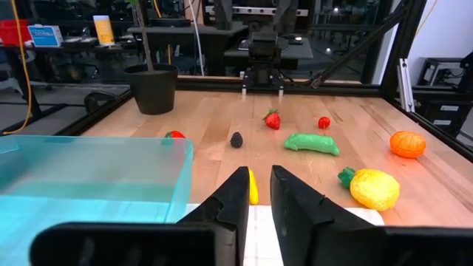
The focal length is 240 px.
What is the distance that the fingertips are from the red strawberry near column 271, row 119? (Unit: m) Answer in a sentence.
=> The distance from the fingertips to the red strawberry near column 271, row 119 is 0.401m.
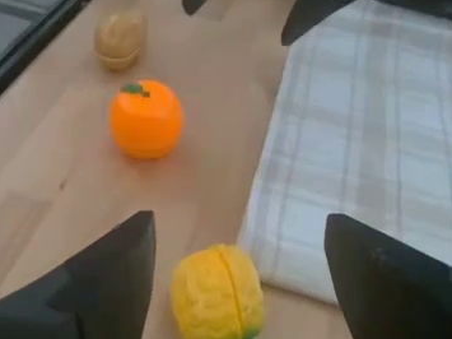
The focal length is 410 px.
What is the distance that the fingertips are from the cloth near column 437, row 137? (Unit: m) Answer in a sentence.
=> The distance from the fingertips to the cloth near column 437, row 137 is 0.304m.
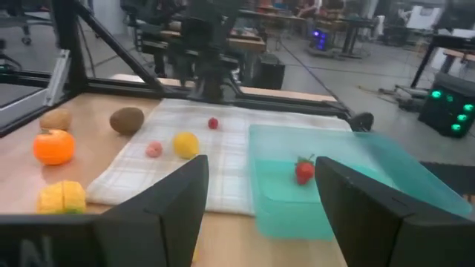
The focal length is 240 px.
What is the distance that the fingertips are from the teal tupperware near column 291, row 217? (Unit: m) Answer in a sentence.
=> The distance from the fingertips to the teal tupperware near column 291, row 217 is 0.188m.
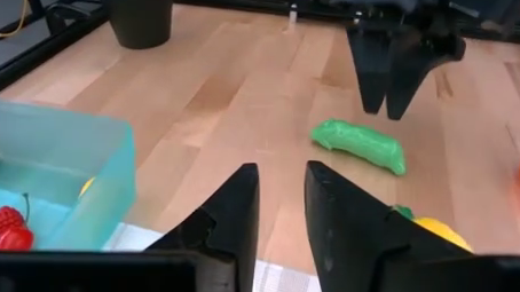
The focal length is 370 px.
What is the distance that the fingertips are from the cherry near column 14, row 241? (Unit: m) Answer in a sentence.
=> The distance from the fingertips to the cherry near column 14, row 241 is 0.236m.
